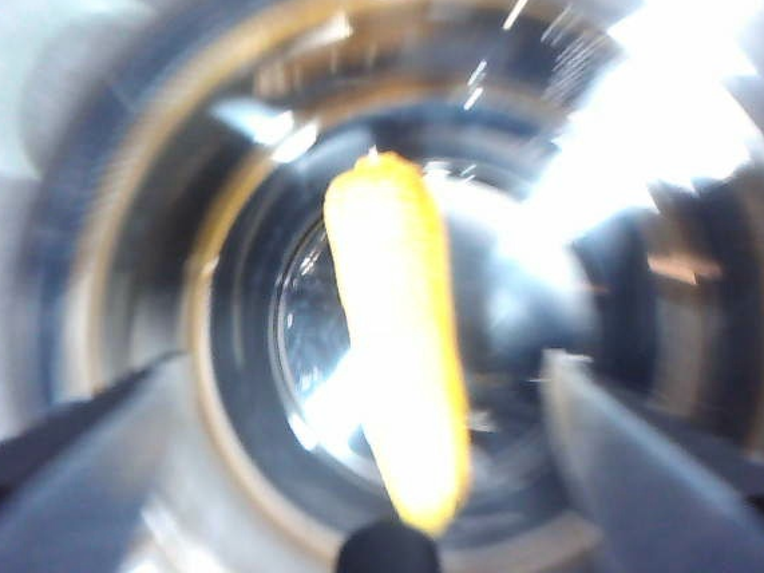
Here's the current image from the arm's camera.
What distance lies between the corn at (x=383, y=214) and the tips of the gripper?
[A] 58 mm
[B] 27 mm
[A] 58 mm

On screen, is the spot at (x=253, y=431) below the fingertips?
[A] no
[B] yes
[B] yes

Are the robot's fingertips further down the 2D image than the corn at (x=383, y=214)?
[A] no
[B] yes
[B] yes

